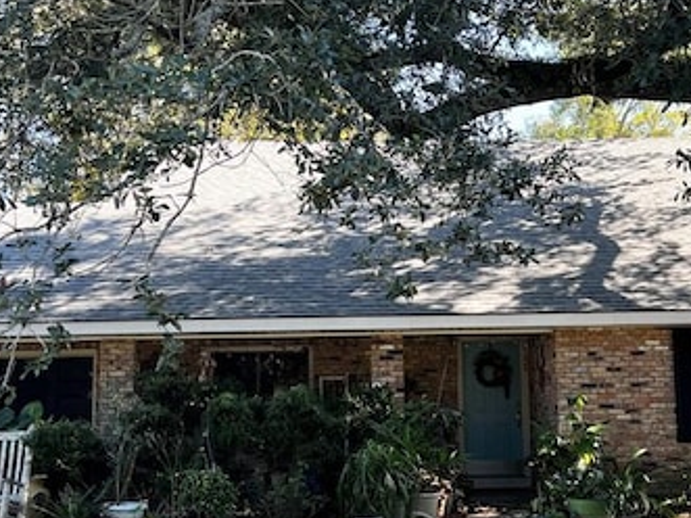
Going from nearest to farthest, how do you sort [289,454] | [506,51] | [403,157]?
[403,157]
[506,51]
[289,454]

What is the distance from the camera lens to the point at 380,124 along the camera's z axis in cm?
578

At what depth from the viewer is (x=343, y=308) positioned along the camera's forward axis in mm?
11640

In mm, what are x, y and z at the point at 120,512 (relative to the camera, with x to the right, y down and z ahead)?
(-2345, 2650, 10048)

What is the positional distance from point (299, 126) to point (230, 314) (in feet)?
20.4

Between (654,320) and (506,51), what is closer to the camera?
(506,51)

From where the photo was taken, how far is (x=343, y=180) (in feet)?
15.7

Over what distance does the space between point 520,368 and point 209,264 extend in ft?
15.4

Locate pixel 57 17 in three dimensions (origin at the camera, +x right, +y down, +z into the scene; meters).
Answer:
(-1.67, -1.39, 5.79)

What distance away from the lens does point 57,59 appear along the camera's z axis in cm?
555

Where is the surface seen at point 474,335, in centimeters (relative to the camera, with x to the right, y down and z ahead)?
(183, 108, 1341)

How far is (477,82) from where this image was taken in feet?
23.0

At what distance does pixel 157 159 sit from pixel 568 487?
22.6 ft

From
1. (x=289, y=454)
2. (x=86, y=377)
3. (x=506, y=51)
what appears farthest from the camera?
(x=86, y=377)

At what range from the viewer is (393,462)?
32.9 feet

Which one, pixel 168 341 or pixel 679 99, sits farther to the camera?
pixel 679 99

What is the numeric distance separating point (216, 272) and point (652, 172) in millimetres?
7583

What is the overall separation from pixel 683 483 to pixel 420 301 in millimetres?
3925

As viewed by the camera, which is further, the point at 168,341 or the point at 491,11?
the point at 491,11

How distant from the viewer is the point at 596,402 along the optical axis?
464 inches

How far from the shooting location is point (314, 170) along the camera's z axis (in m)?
5.63

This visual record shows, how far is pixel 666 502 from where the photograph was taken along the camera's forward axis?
1076 cm

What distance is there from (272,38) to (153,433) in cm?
679
